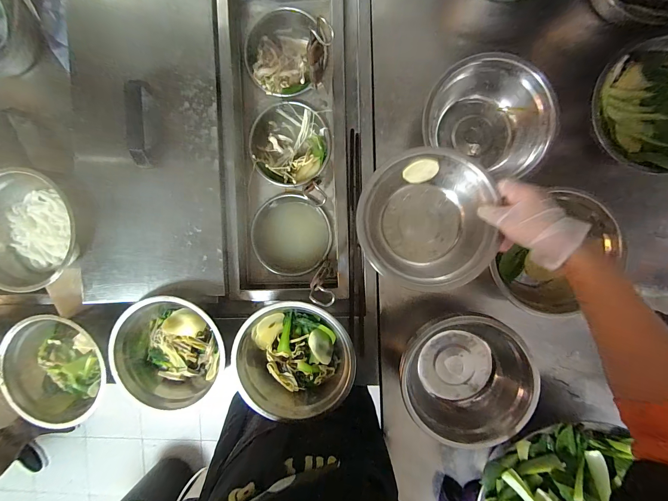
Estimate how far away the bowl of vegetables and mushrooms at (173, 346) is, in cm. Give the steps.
Opposite edges: (107, 353), (225, 353)
Real span ≈ 20.3 cm
Span in pixels = 225 - 107 = 118 px
Focal length ≈ 290 px
Depth = focal length · real span / span in pixels = 290 · 20.3 / 118 = 49.9 cm
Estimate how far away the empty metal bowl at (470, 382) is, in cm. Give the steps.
Opposite edges: (399, 379), (540, 379)
Real span ≈ 22.7 cm
Span in pixels = 540 - 399 = 141 px
Depth = focal length · real span / span in pixels = 290 · 22.7 / 141 = 46.7 cm
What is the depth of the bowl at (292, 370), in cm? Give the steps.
Opposite edges: (230, 361), (356, 361)
Real span ≈ 21.4 cm
Span in pixels = 356 - 230 = 126 px
Depth = focal length · real span / span in pixels = 290 · 21.4 / 126 = 49.3 cm
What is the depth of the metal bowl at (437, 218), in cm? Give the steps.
Opposite edges: (356, 231), (499, 232)
Real span ≈ 21.0 cm
Span in pixels = √((499 - 356)² + (232 - 231)²) = 143 px
Depth = focal length · real span / span in pixels = 290 · 21.0 / 143 = 42.6 cm
